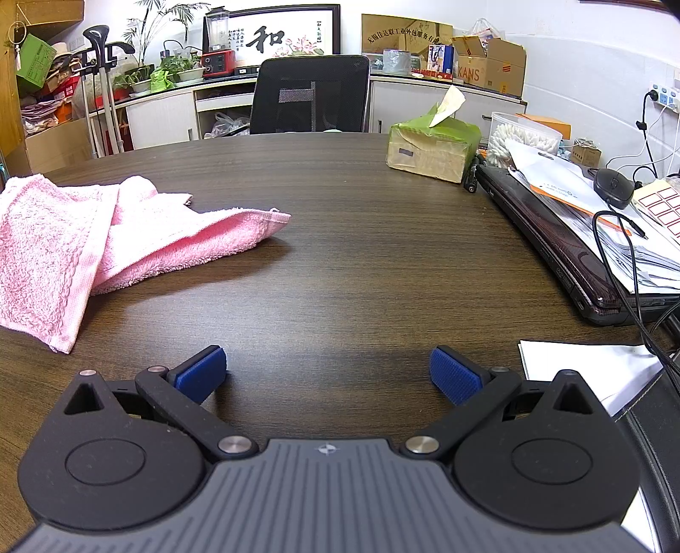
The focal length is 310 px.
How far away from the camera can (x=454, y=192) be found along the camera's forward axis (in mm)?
314

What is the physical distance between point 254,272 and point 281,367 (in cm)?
7.9

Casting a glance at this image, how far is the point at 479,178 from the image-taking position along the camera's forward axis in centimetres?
31.6

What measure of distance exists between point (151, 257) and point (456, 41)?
193.2 centimetres

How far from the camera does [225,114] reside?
139.4cm

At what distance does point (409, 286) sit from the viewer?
0.20 metres

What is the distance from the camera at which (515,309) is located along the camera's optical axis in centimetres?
17.9

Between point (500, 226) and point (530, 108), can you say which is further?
point (530, 108)

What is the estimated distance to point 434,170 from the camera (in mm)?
336

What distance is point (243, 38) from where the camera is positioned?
1.48 meters

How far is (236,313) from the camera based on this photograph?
0.18 m

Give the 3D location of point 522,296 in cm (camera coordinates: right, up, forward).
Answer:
(13.1, -1.2, 18.8)

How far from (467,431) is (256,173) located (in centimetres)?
34.5

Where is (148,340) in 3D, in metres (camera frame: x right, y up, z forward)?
(-0.103, -0.035, 0.157)

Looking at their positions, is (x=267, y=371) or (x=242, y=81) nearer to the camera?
(x=267, y=371)

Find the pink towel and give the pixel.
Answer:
(85, 238)

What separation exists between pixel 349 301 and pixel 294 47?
195.3cm

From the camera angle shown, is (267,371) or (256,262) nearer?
(267,371)
